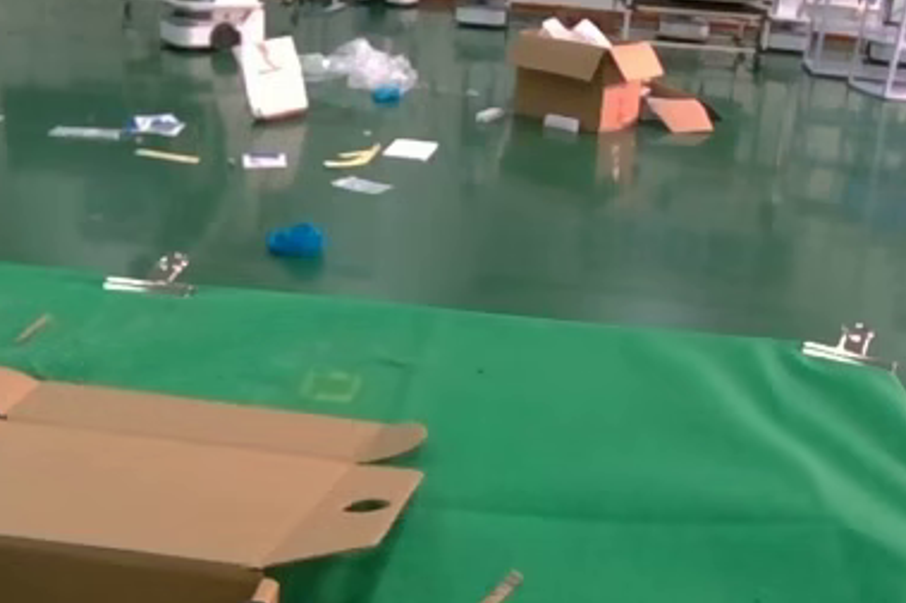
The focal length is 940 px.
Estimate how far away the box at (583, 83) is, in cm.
438.4
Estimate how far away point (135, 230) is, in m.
2.851
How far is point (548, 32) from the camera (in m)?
4.353
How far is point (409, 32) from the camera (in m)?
6.152
